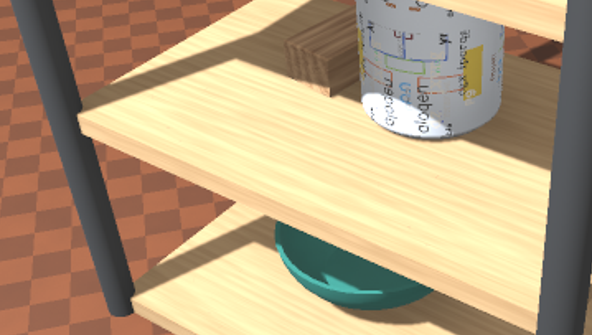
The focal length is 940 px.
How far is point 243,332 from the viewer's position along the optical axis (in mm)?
567

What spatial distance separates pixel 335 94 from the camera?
517 mm

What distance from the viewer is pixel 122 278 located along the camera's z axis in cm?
59.0

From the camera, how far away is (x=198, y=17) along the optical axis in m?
0.93

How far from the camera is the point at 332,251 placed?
61.1 cm

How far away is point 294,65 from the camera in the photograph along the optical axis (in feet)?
1.72

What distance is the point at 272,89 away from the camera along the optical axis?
527 mm

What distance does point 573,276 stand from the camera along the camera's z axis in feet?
1.10
